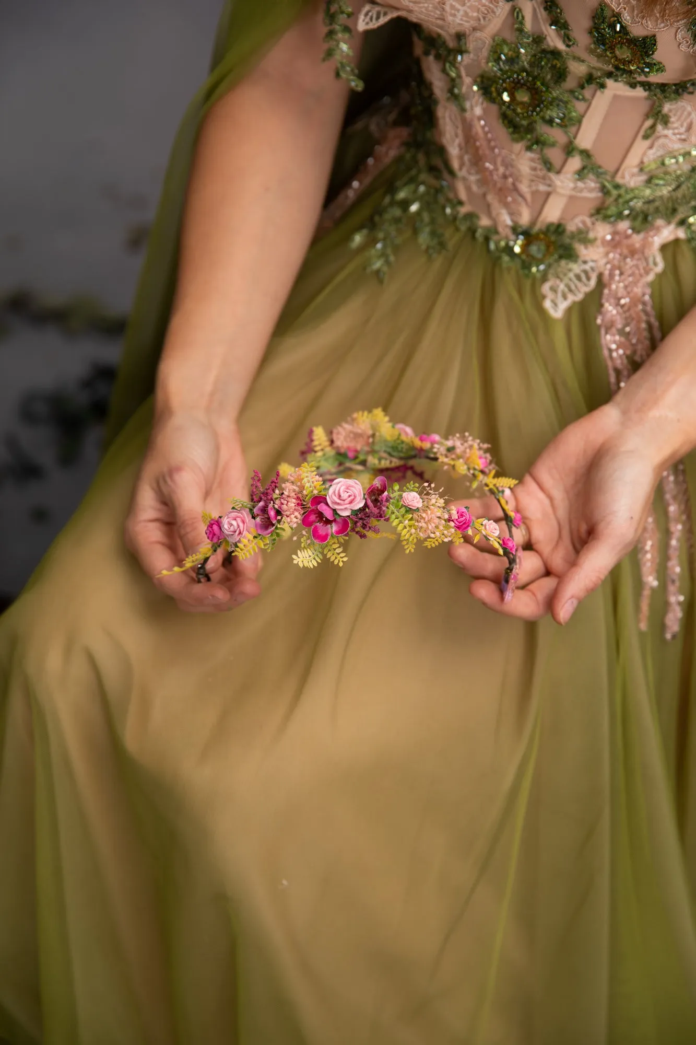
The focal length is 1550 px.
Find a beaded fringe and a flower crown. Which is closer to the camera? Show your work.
Beaded fringe: pixel (620, 358), depth ~ 92.2 cm
Flower crown: pixel (364, 496), depth ~ 79.6 cm
Depths: 79.6 < 92.2
Answer: flower crown
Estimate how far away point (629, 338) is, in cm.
92.6
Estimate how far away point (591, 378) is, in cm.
93.4
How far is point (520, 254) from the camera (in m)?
0.95
